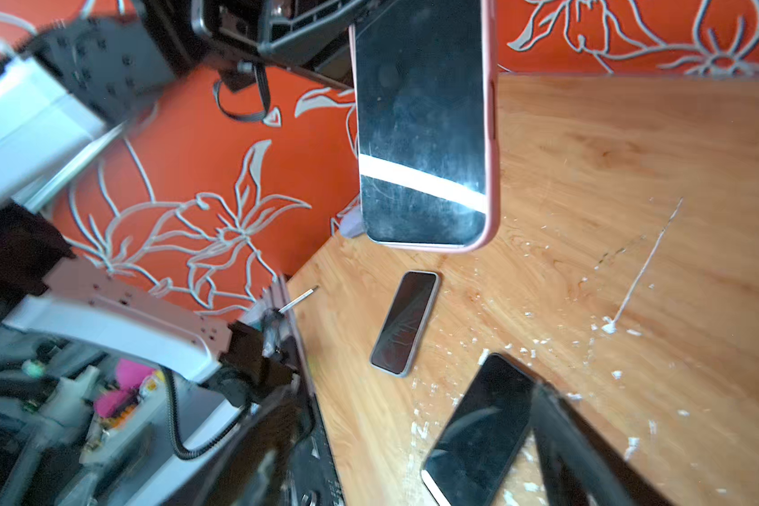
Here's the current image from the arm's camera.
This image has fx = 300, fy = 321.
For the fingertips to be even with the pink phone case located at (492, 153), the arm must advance 56 mm.
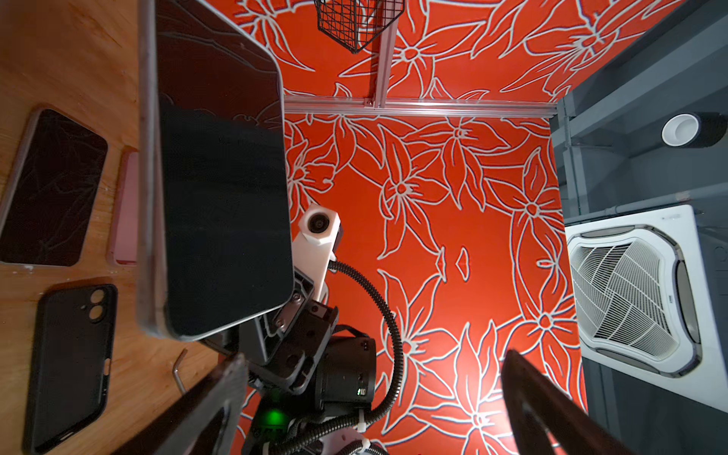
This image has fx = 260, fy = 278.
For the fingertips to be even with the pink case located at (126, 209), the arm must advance 260 mm.
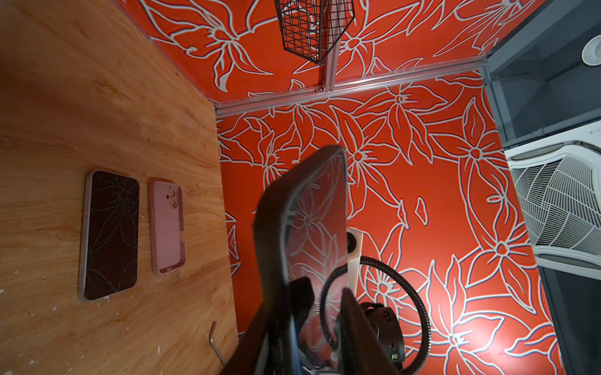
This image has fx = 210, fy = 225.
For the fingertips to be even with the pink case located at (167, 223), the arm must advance 253 mm.
